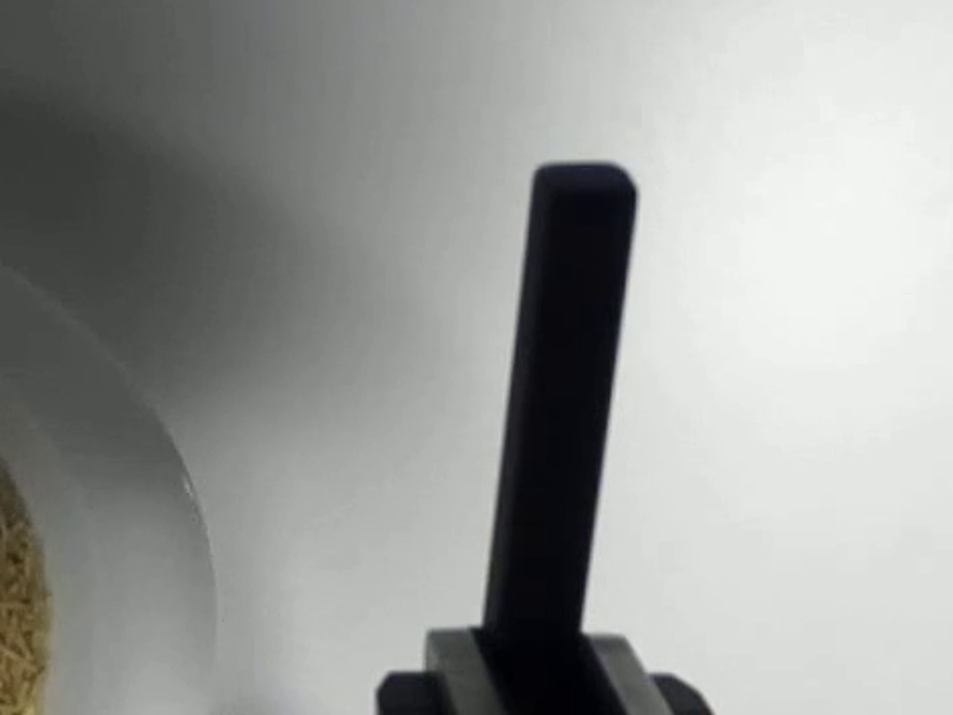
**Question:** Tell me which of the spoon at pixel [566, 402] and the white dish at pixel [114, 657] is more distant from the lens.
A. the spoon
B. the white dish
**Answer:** B

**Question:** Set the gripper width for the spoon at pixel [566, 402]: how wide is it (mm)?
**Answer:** 11 millimeters.

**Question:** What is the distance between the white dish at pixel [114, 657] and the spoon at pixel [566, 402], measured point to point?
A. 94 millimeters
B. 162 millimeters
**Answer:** B

